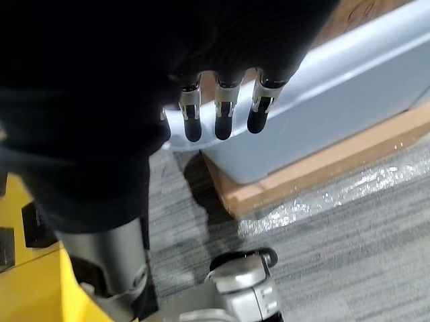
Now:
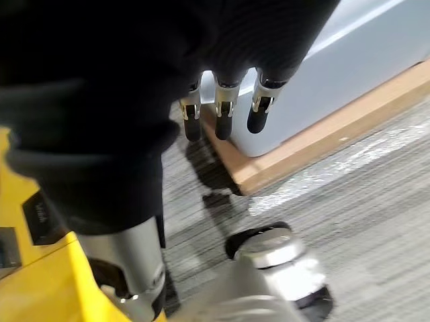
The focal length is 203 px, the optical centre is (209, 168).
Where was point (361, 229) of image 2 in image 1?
[345, 263]
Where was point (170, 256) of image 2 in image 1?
[158, 270]
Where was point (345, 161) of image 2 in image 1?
[335, 194]
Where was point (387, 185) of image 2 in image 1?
[373, 222]
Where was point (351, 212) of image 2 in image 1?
[336, 245]
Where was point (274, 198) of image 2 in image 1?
[263, 223]
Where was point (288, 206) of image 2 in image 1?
[276, 232]
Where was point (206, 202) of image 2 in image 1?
[198, 221]
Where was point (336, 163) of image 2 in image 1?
[326, 195]
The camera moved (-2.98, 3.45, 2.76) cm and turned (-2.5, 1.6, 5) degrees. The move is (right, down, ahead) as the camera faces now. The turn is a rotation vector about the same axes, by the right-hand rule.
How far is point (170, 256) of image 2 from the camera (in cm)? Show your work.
In image 1: (158, 270)
Lens distortion: small
Without the rotation = (158, 270) rotated by (2.5, -1.6, -5) degrees = (162, 264)
Shift in x = 162 − 170 = -8 px, too small to triangulate
Depth by eye ≈ 56.4 cm
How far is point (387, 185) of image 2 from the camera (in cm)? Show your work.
In image 1: (373, 222)
Lens distortion: small
Without the rotation = (373, 222) rotated by (2.5, -1.6, -5) degrees = (366, 198)
Shift in x = 366 − 387 = -21 px
Pixels from centre = 366 − 209 = 157 px
Depth = (focal length × move right − pixels from centre × move ahead) / shift = (203 × (-2.98) − 157 × 2.76) / (-21) = (-604.94 − 433.32) / (-21) = -1038.26 / (-21) = 49.4 cm
